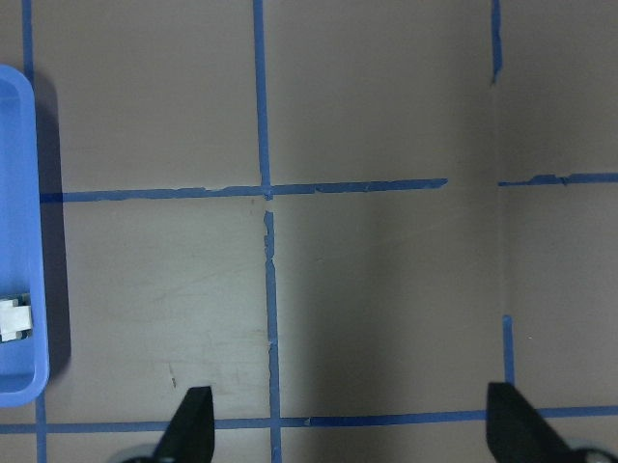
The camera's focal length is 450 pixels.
Looking through the camera, the spot at pixel (471, 43) is about 459 millimetres away.
In camera coordinates, the spot at pixel (3, 344) has a depth of 454 millimetres.
The distance from the spot at pixel (471, 43) to the spot at pixel (264, 219) is 279 millimetres.
Seen from the camera, the spot at pixel (143, 240) lies at a depth of 459 millimetres.
The spot at pixel (78, 175) and the spot at pixel (577, 236) are 516 millimetres apart.
